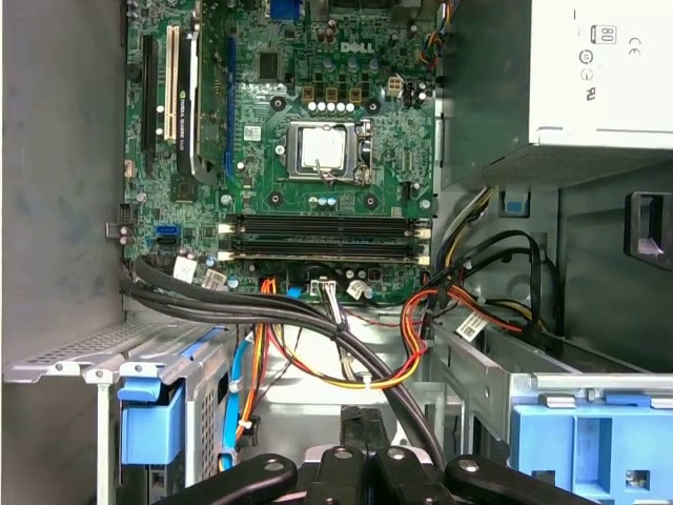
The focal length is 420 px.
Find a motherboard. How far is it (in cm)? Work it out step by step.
Location: (279, 162)
Edges: (125, 144), (433, 152)
Apparent size = √((433 − 125)² + (152 − 144)²) = 308 px
Physical size ≈ 24.3 cm
Distance from the camera = focal length × physical size / apparent size = 420 × 24.3 / 308 = 33.1 cm
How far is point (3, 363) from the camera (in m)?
0.210
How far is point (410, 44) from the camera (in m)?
0.327
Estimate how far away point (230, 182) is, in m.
0.327
